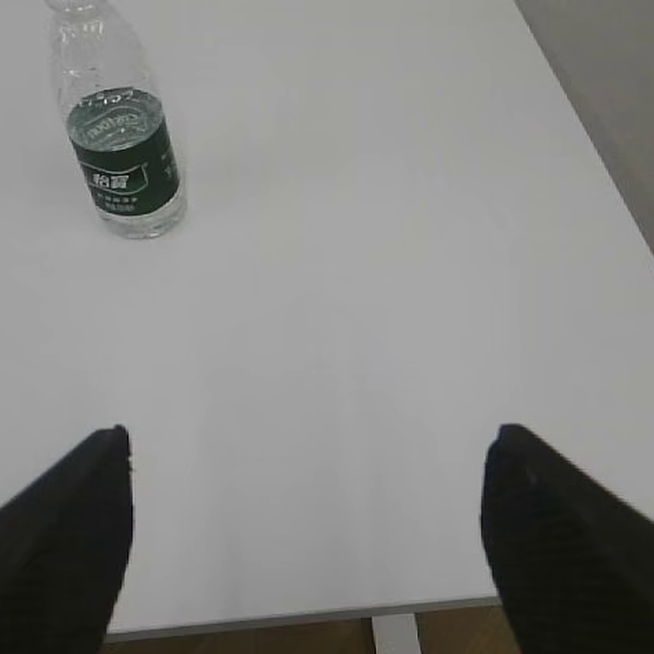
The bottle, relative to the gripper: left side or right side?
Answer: left
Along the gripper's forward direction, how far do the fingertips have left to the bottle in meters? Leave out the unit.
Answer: 0.298
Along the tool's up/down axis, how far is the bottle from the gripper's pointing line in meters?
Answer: up by 0.033
